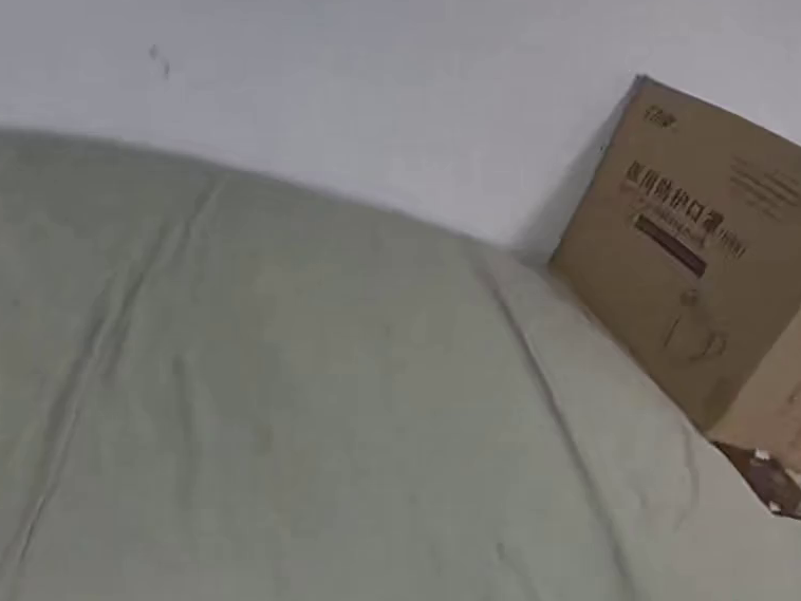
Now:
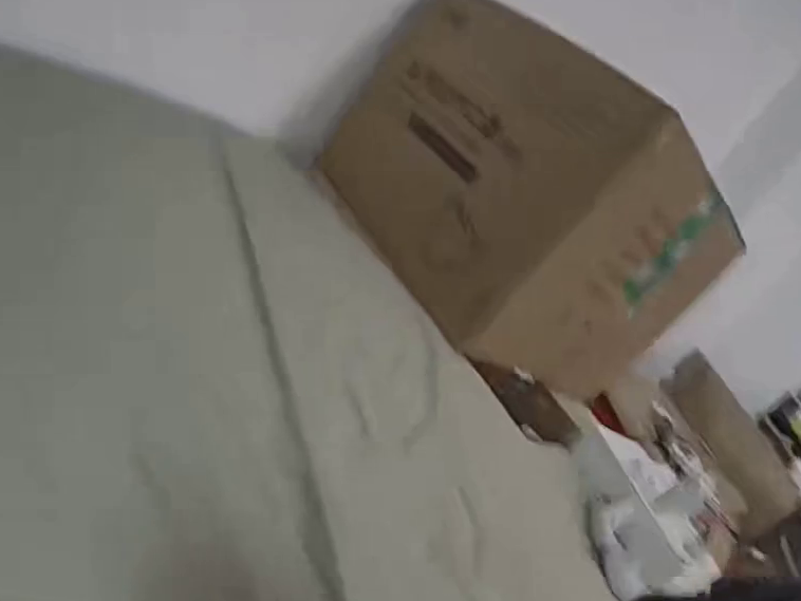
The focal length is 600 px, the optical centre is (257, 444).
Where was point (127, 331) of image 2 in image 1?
[464, 435]
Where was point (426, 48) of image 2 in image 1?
[641, 150]
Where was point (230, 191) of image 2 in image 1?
[499, 305]
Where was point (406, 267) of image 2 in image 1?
[651, 363]
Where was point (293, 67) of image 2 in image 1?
[524, 179]
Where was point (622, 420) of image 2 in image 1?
out of view
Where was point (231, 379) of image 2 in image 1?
[548, 474]
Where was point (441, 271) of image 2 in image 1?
[684, 364]
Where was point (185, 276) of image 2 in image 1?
[491, 386]
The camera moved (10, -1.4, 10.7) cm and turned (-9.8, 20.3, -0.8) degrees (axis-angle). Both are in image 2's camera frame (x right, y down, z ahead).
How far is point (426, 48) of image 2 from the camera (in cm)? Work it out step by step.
In image 1: (641, 150)
Lens distortion: too large to triangulate
Depth by eye ≈ 95.6 cm
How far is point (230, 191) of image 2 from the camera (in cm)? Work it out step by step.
In image 1: (499, 305)
Lens distortion: too large to triangulate
Depth by eye ≈ 79.6 cm
